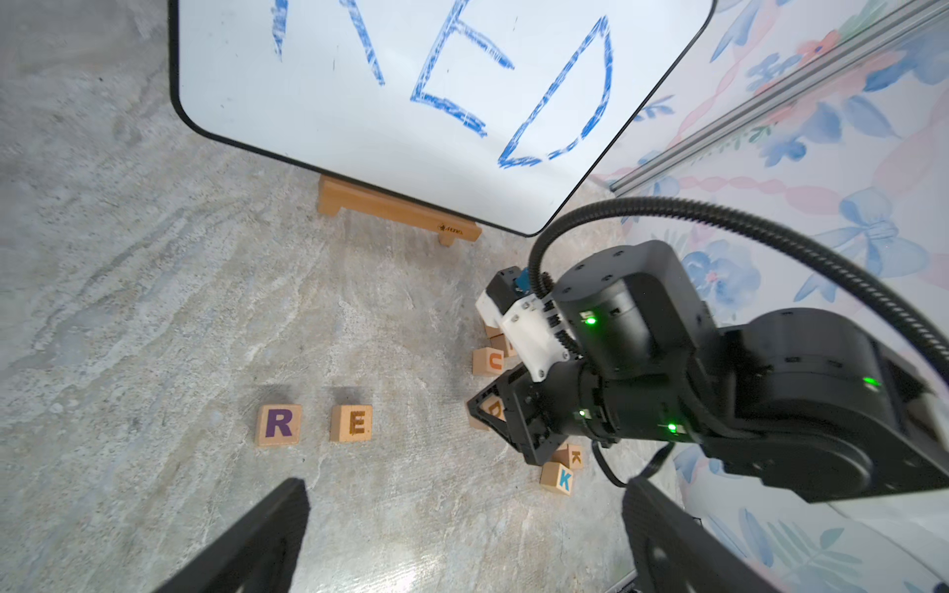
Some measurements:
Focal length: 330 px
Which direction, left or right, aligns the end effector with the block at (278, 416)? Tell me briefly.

My answer: left.

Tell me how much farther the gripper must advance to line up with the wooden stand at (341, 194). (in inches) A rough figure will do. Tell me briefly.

The wooden stand is 11 inches ahead.

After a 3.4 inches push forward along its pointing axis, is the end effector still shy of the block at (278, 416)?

Yes

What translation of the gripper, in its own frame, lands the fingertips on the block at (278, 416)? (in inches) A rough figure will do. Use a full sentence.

Shift 6 inches to the left, 4 inches down and 5 inches forward.

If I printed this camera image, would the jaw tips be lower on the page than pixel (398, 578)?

No.

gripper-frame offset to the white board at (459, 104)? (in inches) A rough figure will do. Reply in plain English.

Estimate: 0 inches to the left, 4 inches up and 12 inches forward.

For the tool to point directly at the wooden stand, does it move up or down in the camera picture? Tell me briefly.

Direction: up.

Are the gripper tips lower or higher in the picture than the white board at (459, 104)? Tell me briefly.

In the picture, the gripper tips appear lower than the white board at (459, 104).

